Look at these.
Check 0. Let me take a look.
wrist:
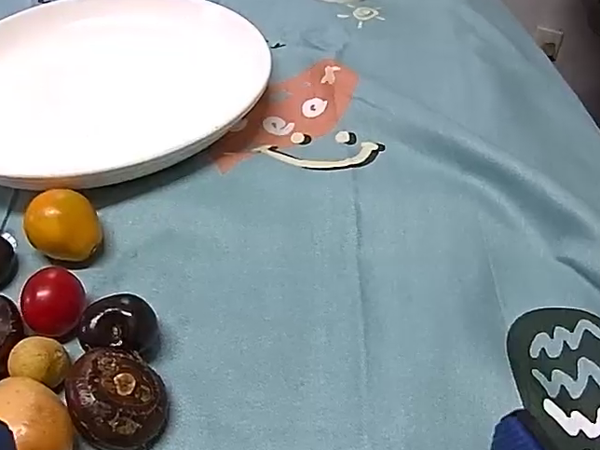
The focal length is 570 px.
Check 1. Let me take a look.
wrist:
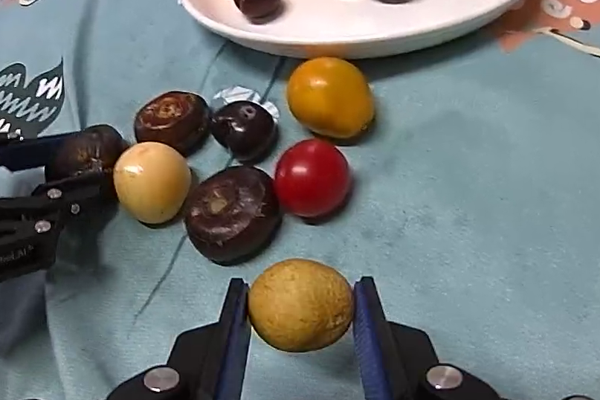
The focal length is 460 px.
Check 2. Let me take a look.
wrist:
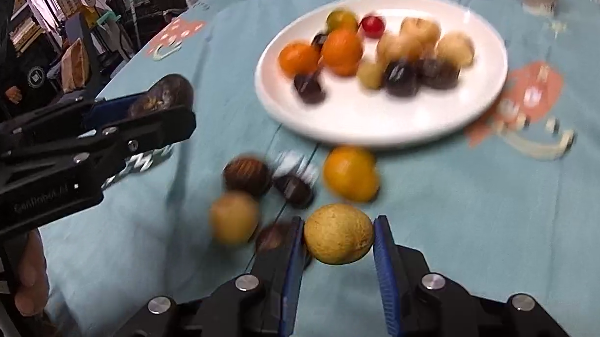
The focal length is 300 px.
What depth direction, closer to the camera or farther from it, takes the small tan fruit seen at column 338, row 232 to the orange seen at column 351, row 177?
farther

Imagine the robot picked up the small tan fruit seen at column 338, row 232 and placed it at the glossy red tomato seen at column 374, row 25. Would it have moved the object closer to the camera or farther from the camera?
farther

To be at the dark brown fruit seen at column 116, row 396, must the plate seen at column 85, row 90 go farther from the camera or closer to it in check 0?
closer

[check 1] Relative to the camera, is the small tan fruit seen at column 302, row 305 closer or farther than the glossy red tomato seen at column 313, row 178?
closer

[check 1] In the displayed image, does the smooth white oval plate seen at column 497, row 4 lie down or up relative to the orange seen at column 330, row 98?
up

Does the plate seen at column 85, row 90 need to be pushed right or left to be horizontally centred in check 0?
right

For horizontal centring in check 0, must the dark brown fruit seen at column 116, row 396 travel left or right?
right

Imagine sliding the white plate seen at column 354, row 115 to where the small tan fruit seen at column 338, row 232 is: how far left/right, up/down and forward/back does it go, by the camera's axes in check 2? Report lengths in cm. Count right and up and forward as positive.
-1.3, -6.1, -16.1

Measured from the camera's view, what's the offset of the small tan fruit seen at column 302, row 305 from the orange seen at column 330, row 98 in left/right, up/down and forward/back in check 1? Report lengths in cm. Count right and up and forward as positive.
-1.2, -6.5, -9.2

